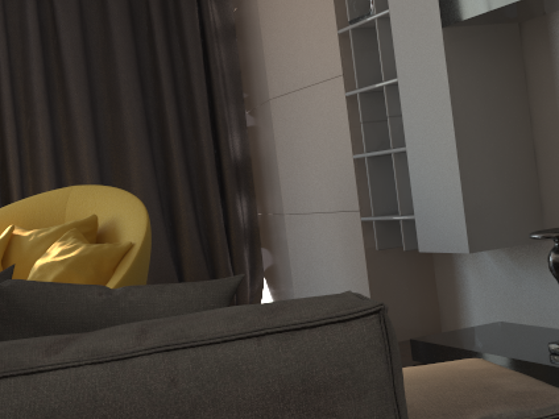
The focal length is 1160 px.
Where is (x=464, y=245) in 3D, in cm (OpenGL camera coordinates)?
(79, -15, -488)

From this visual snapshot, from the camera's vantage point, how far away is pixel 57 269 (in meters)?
5.42

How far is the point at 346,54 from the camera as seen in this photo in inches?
233

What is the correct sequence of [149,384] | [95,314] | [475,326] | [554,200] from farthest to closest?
[475,326], [554,200], [95,314], [149,384]

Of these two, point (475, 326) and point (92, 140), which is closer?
point (475, 326)

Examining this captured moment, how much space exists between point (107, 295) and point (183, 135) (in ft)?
19.2

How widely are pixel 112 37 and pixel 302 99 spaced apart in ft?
5.72

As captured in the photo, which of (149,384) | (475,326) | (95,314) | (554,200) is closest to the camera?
(149,384)

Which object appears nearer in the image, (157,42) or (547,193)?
(547,193)

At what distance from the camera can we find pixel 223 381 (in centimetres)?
181

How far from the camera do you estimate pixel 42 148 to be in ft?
24.5

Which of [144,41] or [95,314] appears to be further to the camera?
[144,41]

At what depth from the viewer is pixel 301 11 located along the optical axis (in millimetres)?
6329

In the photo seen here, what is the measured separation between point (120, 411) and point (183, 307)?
384mm

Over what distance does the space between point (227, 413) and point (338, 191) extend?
439 cm

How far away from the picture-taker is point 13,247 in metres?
5.86

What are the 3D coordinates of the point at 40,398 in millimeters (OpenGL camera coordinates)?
(-349, -278, -1773)

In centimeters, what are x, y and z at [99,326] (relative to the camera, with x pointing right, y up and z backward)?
(-31, -20, -208)

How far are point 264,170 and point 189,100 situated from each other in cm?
79

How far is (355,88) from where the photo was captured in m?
5.92

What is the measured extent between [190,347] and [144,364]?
7cm

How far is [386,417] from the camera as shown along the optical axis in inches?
73.2

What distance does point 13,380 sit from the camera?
70.1 inches
